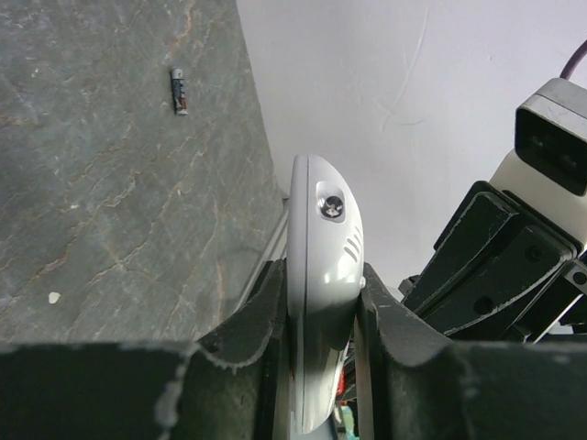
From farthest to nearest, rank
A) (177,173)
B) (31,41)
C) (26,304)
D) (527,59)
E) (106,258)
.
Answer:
(527,59), (177,173), (106,258), (31,41), (26,304)

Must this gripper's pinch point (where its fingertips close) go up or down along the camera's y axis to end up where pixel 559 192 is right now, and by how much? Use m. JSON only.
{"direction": "up", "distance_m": 0.033}

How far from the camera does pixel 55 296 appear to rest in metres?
0.232

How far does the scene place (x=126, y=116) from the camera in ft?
1.016

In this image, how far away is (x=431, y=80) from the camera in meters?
0.620

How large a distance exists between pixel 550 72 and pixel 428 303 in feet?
1.908

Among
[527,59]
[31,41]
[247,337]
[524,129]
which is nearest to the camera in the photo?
[247,337]

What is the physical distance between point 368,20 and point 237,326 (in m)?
0.626

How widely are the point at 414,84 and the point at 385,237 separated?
288mm

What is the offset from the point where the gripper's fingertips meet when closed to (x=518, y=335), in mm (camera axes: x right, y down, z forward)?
(102, 40, 42)

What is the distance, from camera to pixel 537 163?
18.4 cm

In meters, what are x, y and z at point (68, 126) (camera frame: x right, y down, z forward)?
(-0.136, -0.057, 0.254)

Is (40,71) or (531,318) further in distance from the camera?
(40,71)

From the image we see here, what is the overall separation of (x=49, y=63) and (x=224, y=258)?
9.95 inches

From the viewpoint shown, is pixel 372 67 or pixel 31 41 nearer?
pixel 31 41

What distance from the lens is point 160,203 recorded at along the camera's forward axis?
1.116 ft

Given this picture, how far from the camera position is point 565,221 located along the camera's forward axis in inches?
7.04

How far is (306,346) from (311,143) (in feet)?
2.030

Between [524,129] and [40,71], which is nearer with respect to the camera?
[524,129]

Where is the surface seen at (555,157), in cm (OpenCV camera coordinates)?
(12.1, -2.9, 17.0)

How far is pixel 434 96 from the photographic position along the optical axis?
0.629 metres

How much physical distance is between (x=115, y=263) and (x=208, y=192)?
6.41 inches

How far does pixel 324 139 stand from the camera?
2.277ft

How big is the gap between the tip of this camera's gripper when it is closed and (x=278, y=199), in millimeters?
535

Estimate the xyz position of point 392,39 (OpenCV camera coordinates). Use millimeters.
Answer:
(155, -284, 607)

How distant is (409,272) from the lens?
30.74 inches

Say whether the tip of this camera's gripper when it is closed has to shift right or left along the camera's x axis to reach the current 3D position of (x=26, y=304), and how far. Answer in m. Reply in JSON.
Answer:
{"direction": "left", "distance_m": 0.149}
